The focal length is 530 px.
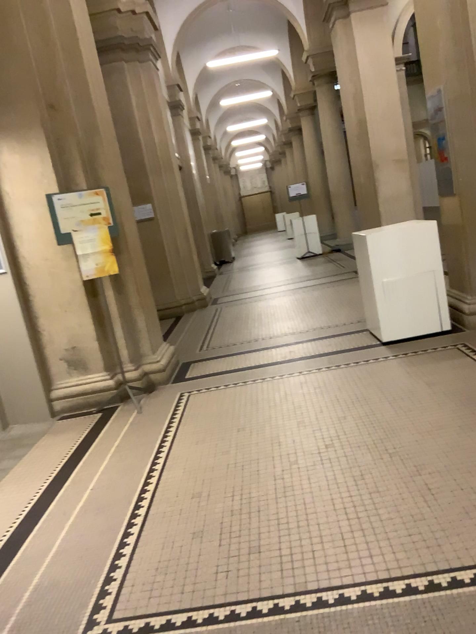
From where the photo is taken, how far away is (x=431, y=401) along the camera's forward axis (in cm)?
335

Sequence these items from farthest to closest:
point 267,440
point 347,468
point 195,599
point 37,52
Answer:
point 37,52 > point 267,440 > point 347,468 > point 195,599

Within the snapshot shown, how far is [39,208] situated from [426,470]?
3525 mm

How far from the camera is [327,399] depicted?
3736mm

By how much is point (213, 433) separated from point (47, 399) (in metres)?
1.81

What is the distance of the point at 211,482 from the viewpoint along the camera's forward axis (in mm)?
2877

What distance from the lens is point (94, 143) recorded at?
457 cm

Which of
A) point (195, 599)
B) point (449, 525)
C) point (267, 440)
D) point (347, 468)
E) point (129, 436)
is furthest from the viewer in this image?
point (129, 436)

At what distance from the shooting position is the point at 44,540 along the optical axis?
2633 mm

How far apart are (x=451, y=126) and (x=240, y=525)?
3726mm

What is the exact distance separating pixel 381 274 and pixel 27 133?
125 inches

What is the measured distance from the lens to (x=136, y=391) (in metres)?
4.76

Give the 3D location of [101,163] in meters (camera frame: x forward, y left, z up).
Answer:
(4.61, 1.19, 1.32)

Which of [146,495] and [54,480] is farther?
[54,480]

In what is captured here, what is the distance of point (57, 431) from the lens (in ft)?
13.9

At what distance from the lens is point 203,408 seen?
4.01 m

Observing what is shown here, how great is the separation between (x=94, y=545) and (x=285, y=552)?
939 millimetres

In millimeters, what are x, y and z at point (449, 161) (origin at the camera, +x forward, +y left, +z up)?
(4602, -1817, 1337)

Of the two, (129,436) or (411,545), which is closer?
(411,545)

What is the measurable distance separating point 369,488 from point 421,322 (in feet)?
8.26

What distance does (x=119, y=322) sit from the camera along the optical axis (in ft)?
15.8

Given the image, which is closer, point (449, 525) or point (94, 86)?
point (449, 525)

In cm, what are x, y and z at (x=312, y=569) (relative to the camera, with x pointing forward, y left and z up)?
(206, -28, -99)
